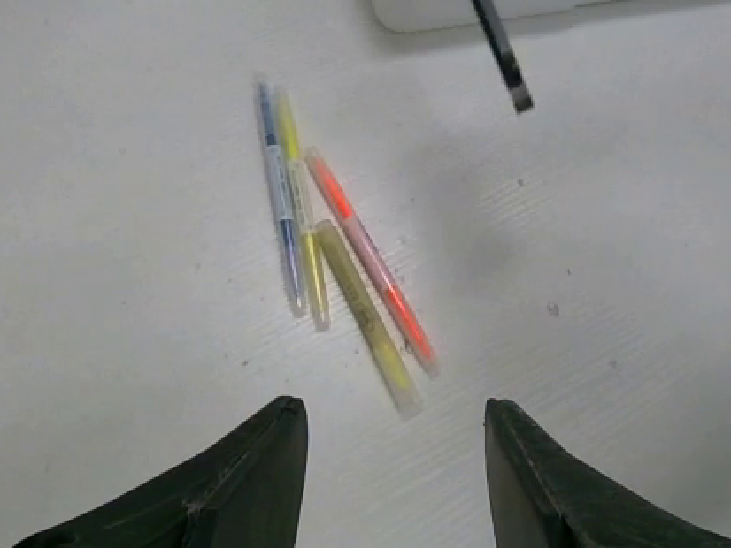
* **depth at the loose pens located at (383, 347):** 0.375 metres
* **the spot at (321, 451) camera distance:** 0.355 metres
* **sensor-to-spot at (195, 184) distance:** 0.406 metres
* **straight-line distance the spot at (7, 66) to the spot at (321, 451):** 0.289 metres
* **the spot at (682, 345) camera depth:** 0.387 metres
